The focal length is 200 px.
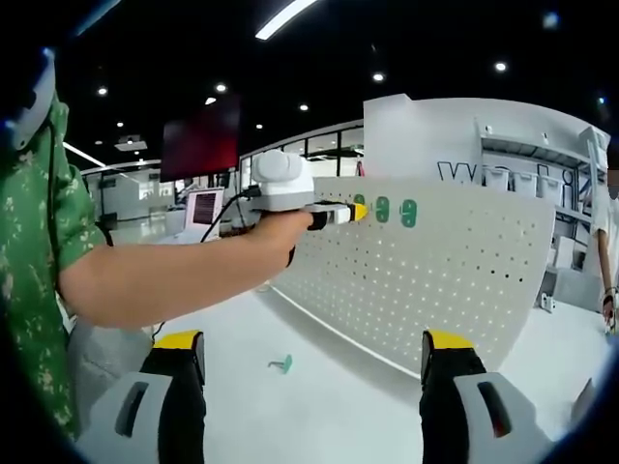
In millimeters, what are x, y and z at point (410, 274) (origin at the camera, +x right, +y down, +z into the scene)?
(165, 59, 315)

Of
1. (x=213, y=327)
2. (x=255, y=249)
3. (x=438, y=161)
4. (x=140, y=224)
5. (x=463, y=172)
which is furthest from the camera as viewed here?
(x=140, y=224)

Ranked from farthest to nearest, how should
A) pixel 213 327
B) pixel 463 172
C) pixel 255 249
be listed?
1. pixel 463 172
2. pixel 213 327
3. pixel 255 249

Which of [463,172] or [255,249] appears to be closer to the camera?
[255,249]

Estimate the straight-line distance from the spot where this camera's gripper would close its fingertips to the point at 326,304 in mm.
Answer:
381

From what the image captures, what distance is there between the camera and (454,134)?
6.177 ft

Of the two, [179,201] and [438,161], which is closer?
[438,161]

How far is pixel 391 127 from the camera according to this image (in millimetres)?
2414

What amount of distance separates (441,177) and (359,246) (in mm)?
2482

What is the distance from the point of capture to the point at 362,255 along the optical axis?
0.391 metres

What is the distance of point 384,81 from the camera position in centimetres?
213.0

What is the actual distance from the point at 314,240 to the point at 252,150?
6347mm

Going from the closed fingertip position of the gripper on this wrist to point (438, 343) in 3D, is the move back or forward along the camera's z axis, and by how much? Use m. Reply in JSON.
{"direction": "back", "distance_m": 0.051}

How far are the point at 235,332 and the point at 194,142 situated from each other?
0.831 m

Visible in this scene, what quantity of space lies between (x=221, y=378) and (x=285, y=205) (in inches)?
13.86

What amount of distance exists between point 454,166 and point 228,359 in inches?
110.35

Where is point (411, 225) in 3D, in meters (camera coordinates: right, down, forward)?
(0.160, -0.022, 0.304)

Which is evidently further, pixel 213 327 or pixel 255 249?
pixel 213 327

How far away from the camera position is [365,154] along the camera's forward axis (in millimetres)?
2772

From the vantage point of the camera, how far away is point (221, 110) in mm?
686

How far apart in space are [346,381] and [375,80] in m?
3.019

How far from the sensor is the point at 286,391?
0.980ft

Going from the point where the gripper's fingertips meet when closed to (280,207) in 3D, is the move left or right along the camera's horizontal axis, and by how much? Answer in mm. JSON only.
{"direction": "left", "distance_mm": 49}

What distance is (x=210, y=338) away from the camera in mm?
414

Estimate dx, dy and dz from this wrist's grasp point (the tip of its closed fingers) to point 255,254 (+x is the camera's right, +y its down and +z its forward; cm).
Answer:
(-7.4, -3.9, 8.9)

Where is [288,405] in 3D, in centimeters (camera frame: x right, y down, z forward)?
(-4.2, 28.7, 26.5)

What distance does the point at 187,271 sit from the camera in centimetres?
17.0
